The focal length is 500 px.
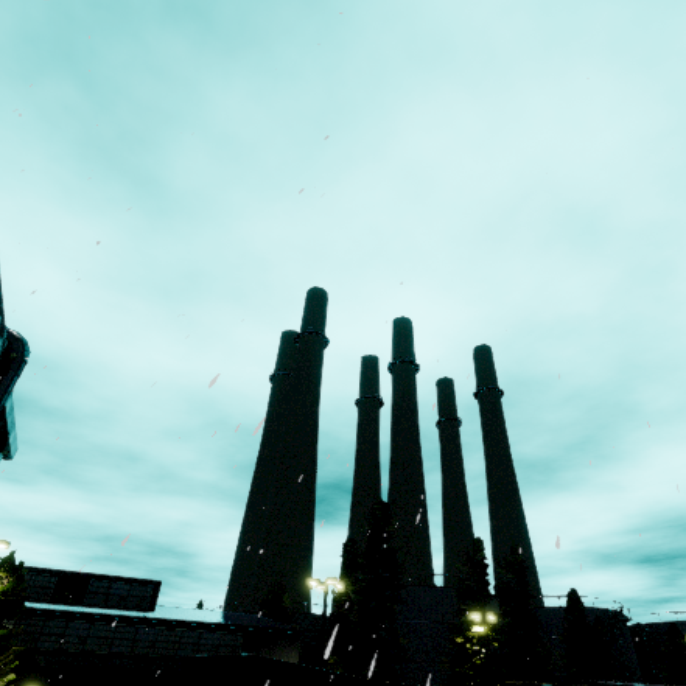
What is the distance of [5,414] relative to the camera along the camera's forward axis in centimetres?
2794

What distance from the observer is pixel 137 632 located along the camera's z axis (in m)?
32.9

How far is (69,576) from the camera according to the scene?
3548 cm

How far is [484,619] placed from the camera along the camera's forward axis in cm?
4240

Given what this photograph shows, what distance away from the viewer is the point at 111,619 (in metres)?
32.6

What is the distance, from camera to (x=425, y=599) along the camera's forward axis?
49.4 meters
